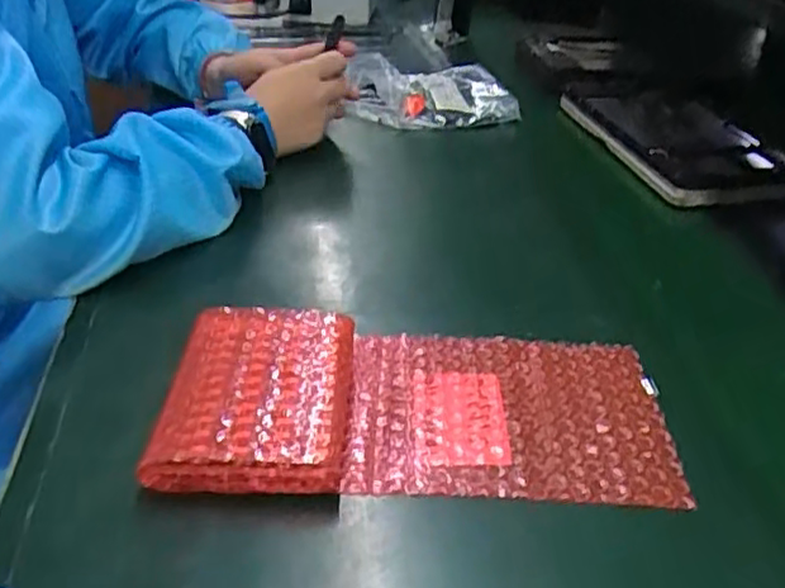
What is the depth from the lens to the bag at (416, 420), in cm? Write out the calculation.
Edges: (138, 466), (690, 487)
Real size across the view ≈ 31.0 cm
Size in pixels = sqrt((690 - 138)^2 + (487 - 466)^2) = 552 px
Focal length ≈ 730 px
Depth = focal length * real size / size in pixels = 730 * 31.0 / 552 = 41.0 cm
